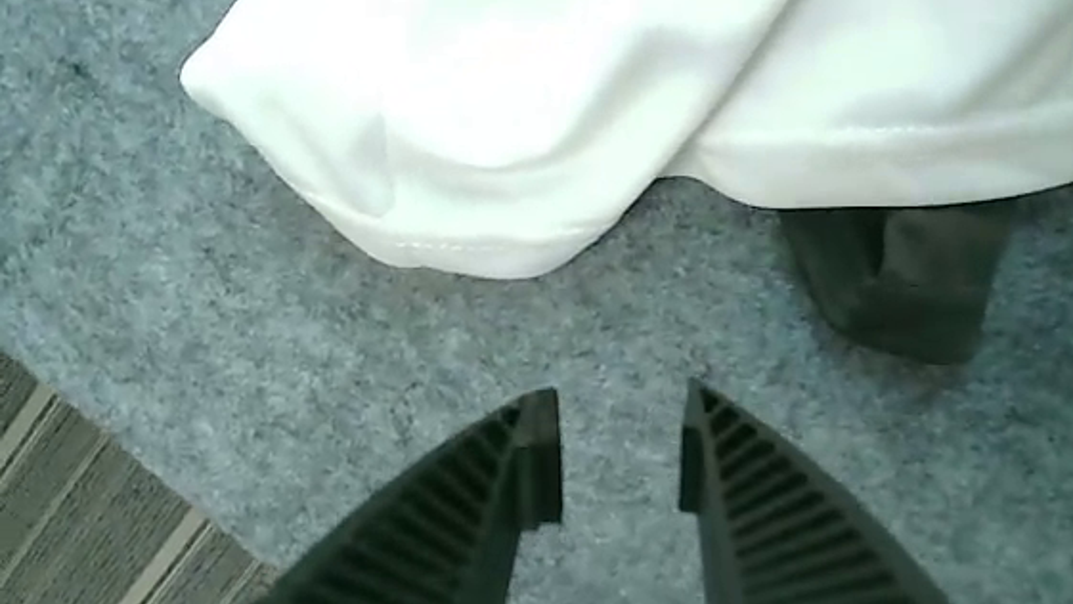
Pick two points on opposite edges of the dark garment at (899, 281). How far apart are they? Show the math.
Physical size ≈ 3.2 cm
Endpoints: (896, 211), (903, 357)
Apparent size = √((903 - 896)² + (357 - 211)²) = 146 px
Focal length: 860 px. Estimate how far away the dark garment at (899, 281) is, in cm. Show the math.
Distance = focal length · physical size / apparent size = 860 · 3.2 / 146 = 18.8 cm
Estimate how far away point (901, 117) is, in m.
0.171
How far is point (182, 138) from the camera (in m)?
0.217
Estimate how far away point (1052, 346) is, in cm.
19.5
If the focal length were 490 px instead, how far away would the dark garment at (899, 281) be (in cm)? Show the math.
Distance = focal length · physical size / apparent size = 490 · 3.2 / 146 = 10.7 cm
